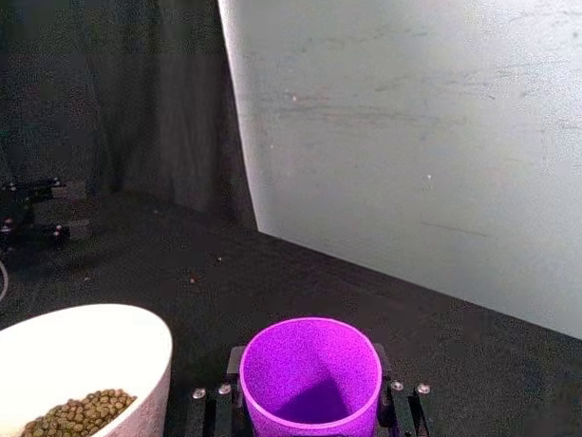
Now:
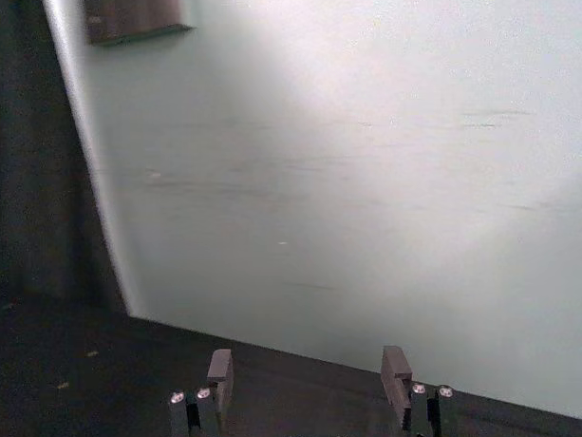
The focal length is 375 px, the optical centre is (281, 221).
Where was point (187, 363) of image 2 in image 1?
[311, 282]
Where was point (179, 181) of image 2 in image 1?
[318, 105]
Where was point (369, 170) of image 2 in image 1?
[565, 81]
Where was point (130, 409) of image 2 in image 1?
[250, 315]
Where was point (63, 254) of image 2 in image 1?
[205, 175]
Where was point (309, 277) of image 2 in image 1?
[457, 219]
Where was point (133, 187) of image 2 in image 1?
[271, 112]
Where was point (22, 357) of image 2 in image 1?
[163, 254]
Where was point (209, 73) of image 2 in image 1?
out of view
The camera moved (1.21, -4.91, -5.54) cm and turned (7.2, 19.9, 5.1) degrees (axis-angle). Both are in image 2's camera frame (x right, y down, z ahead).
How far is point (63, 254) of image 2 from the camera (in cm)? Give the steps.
In image 1: (205, 175)
Lens distortion: small
Without the rotation = (205, 175) rotated by (-7.2, -19.9, -5.1) degrees = (51, 234)
Shift in y = 234 − 254 = -20 px
Pixels from centre = 234 − 221 = 13 px
Depth = (focal length × move down − pixels from centre × move ahead) ÷ shift = (375 × (-4.91) − 13 × (-5.54)) ÷ (-20) = (-1841.25 − (-72.02)) ÷ (-20) = -1769.23 ÷ (-20) = 88.5 cm
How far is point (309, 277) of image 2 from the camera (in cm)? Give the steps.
In image 1: (457, 219)
Lens distortion: small
Without the rotation = (457, 219) rotated by (-7.2, -19.9, -5.1) degrees = (317, 256)
Shift in y = 256 − 277 = -21 px
Pixels from centre = 256 − 221 = 35 px
Depth = (focal length × move down − pixels from centre × move ahead) ÷ shift = (375 × (-4.91) − 35 × (-5.54)) ÷ (-21) = (-1841.25 − (-193.9)) ÷ (-21) = -1647.35 ÷ (-21) = 78.4 cm
